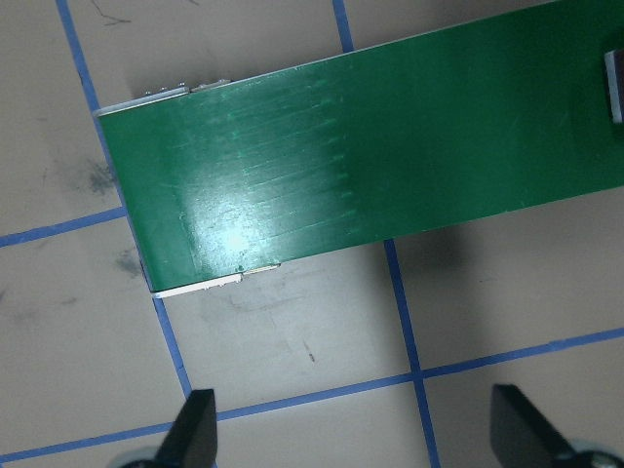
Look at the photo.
Which is closer to where the photo was taken from, the point at (x=607, y=244) or the point at (x=514, y=194)? Use a full sentence. -> Comparing how far the point at (x=607, y=244) and the point at (x=514, y=194) are from the camera, the nearer is the point at (x=514, y=194).
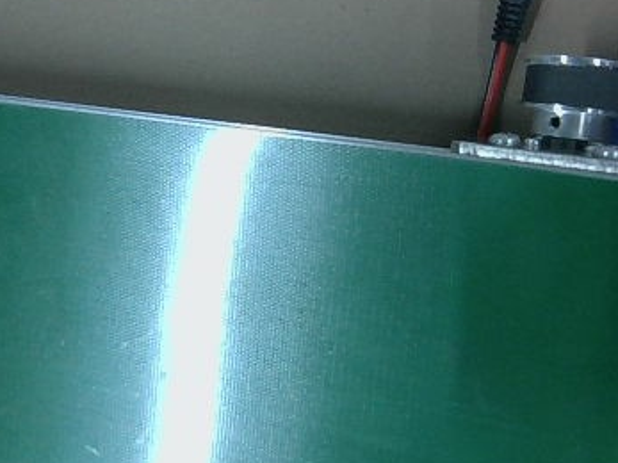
Which is closer to where the photo was taken from, the point at (x=615, y=70) or the point at (x=417, y=66)? Use a full sentence. -> Comparing how far the point at (x=615, y=70) and the point at (x=417, y=66) are from the camera, the nearer is the point at (x=615, y=70).
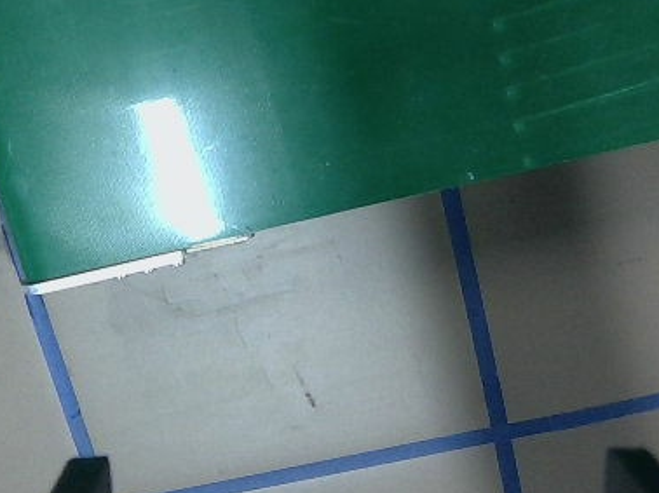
Which is closer to where the photo was taken from, the point at (x=555, y=23) or the point at (x=611, y=222)? Use a full sentence. -> Comparing how far the point at (x=555, y=23) and the point at (x=611, y=222) are from the camera, the nearer is the point at (x=555, y=23).
